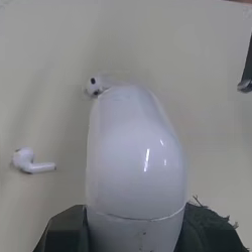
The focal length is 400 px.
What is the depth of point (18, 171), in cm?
26.7
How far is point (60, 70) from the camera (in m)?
0.370
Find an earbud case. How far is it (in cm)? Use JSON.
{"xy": [134, 191], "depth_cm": 7.2}
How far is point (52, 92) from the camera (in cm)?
34.2
